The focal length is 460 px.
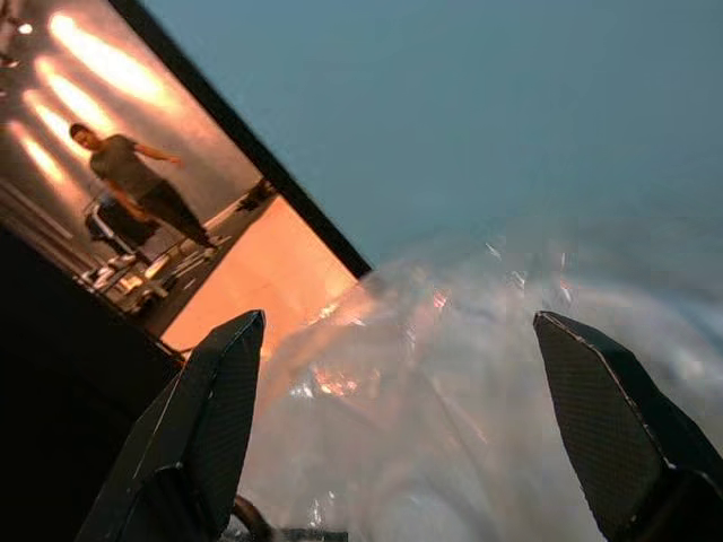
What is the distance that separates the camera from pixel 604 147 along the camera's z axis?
1.019 feet

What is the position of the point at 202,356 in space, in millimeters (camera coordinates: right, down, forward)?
(-29, 17, 84)

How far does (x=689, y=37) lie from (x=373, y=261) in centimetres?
27.6

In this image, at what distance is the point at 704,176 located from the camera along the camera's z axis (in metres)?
0.299

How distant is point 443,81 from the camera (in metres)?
0.321

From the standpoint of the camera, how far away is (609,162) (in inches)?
12.38

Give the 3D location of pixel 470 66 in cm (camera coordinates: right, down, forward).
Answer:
(7.4, -13.6, 31.0)

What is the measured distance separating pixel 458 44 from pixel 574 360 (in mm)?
271

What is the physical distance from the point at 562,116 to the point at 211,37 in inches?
10.77

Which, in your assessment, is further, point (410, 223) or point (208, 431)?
point (410, 223)

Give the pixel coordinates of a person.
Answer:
(136,180)

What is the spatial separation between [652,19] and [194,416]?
1.045 ft

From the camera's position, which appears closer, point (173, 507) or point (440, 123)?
point (173, 507)

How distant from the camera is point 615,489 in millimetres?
77

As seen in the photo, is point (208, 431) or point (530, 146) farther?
point (530, 146)

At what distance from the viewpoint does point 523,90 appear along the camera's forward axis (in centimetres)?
30.8

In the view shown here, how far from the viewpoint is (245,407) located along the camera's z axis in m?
0.095

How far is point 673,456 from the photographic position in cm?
6.5
